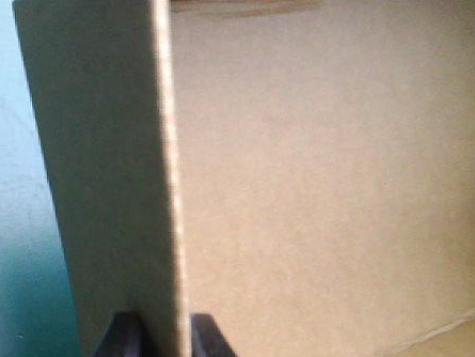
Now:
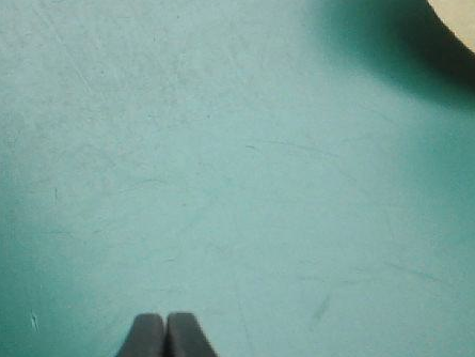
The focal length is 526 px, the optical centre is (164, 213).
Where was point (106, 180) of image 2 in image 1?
out of view
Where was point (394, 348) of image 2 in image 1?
out of view
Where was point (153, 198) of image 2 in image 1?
out of view
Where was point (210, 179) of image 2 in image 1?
out of view
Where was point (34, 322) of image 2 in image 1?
out of view
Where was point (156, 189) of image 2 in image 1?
out of view
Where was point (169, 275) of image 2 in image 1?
out of view
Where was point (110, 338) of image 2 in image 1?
out of view
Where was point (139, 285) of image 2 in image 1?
out of view
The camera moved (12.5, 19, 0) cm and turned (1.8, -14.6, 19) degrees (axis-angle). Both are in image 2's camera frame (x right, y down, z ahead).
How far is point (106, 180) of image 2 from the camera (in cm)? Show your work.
In image 1: out of view, so can't triangulate
Depth by eye ≈ 28.8 cm
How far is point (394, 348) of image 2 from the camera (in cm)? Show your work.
In image 1: out of view, so can't triangulate
Depth by eye ≈ 25.6 cm
